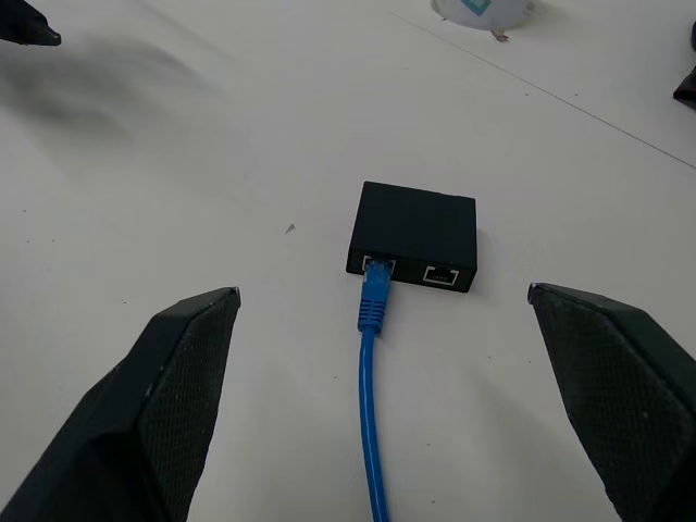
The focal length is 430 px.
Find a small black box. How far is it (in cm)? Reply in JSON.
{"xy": [421, 231], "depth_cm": 19.2}
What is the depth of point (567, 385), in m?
0.087
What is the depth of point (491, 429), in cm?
14.9
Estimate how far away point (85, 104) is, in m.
0.259
